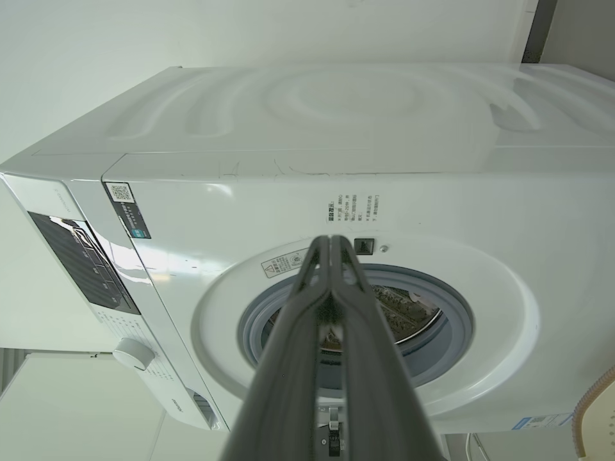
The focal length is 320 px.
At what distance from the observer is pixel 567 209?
0.959 ft

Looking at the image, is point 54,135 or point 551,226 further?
point 54,135

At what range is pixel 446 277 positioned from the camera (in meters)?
0.39

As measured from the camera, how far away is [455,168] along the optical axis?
282mm

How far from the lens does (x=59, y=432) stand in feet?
4.14

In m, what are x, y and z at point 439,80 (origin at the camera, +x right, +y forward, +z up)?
(0.243, 0.564, 0.277)

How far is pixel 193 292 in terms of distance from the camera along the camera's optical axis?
1.272 ft

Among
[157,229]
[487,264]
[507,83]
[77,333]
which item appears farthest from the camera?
[77,333]

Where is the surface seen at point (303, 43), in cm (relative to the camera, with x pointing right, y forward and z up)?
(-0.9, 78.3, 46.7)

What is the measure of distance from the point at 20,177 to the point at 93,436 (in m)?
1.37

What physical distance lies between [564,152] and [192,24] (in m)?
0.83

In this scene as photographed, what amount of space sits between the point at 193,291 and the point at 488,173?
34.1 cm

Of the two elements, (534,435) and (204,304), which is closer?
(204,304)

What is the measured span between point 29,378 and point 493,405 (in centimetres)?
187.9

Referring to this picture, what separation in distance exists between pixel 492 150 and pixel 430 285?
0.573 ft

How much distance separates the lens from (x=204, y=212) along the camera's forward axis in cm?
31.2

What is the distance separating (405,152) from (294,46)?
62.7cm

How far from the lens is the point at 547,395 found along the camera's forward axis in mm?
535

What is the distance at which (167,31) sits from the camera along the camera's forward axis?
2.572 ft

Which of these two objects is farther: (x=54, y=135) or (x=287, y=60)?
(x=287, y=60)

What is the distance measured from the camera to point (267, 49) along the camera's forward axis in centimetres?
79.9

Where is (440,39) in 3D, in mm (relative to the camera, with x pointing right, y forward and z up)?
(328, 754, 474)

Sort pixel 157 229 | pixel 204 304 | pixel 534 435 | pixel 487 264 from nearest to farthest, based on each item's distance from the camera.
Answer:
1. pixel 157 229
2. pixel 487 264
3. pixel 204 304
4. pixel 534 435
